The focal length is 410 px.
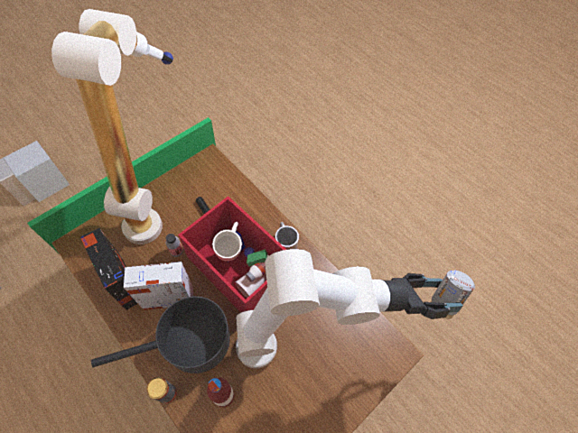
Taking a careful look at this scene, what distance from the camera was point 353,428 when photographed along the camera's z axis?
115.8cm

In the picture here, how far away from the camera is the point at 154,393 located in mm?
1057

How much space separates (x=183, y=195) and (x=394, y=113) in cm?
173.9

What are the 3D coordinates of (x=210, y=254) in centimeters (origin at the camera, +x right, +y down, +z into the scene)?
(-26.5, 13.0, 139.6)

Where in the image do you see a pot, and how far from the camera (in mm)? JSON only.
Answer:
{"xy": [185, 336], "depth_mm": 1258}

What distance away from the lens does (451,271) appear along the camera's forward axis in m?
1.001

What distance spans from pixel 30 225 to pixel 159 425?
102.9 centimetres

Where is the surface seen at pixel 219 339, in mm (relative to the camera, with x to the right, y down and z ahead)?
(-214, 376, 1258)

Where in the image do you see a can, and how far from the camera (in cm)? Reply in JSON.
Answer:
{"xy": [162, 390], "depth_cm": 106.2}

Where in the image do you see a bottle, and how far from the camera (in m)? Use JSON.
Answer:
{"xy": [220, 391], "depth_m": 1.016}

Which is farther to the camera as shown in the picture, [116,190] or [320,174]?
[320,174]

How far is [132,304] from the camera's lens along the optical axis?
128.7 cm

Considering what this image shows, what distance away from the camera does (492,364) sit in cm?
195.6

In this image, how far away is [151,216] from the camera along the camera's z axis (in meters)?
1.424

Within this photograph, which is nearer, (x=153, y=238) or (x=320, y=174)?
(x=153, y=238)

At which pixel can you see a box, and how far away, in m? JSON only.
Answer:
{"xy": [107, 266], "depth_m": 1.152}

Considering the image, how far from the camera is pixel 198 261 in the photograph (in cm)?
127.7

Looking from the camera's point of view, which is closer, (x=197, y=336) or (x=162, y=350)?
(x=162, y=350)

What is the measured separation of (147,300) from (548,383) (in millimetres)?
1853

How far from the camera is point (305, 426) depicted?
1.155m

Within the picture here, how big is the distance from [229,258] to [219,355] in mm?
280
